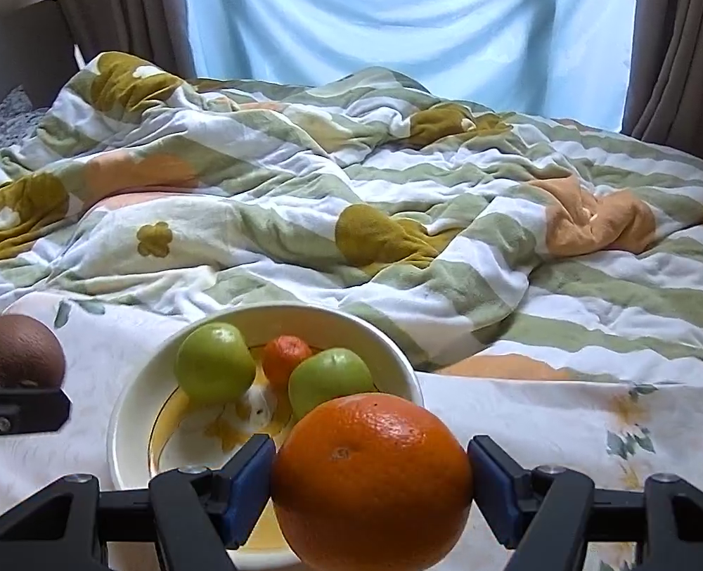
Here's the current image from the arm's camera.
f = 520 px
### How far from the camera would you say the point at column 237, row 7 is? No need to be exact.
5 ft

### Which one's nearer, the round orange @ column 372, row 486 or the point at column 194, row 45?
the round orange @ column 372, row 486

### Which is nearer in depth, the point at column 608, row 407 or the point at column 358, row 460?
the point at column 358, row 460

### Could you estimate how far the point at column 603, row 58 is from the camera? No need to be exact.
4 ft

### Compute the depth of the point at column 112, row 29 in camera coordinates. No need to be exact.
4 ft

